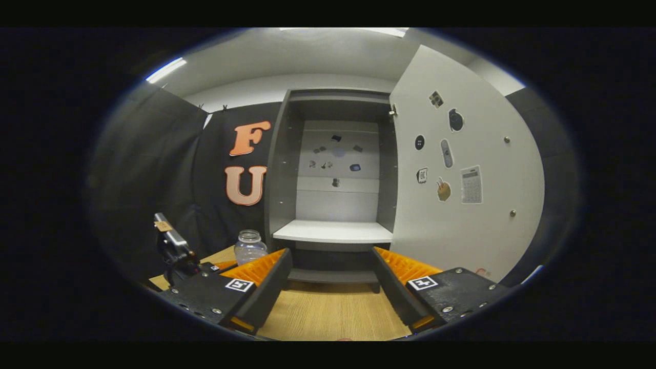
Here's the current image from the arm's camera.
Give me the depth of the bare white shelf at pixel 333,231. ~59.6 cm
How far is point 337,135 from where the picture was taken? ~84.6 cm
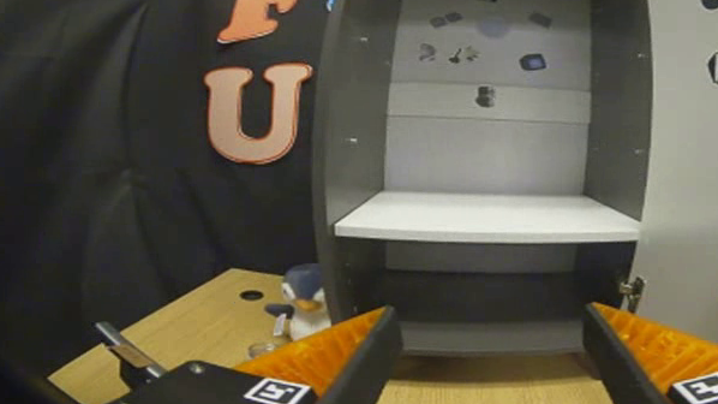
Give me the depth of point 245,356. ~63.1 cm
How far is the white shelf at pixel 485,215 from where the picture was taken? ~54.6 cm
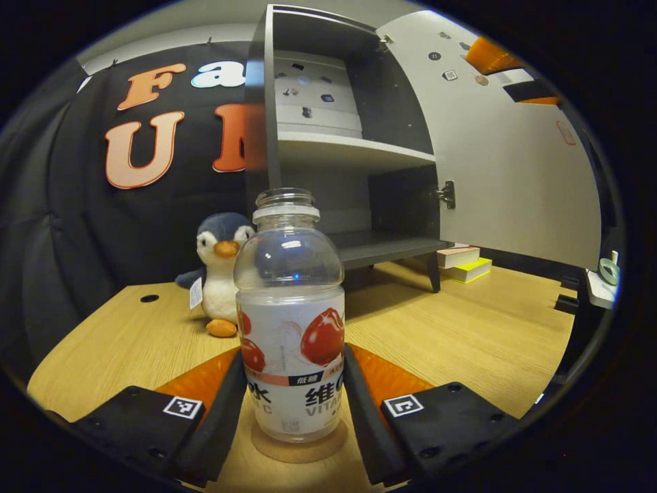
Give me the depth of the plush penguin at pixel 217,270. ~27.1 cm
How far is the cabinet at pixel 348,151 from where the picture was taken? ~30.1 cm
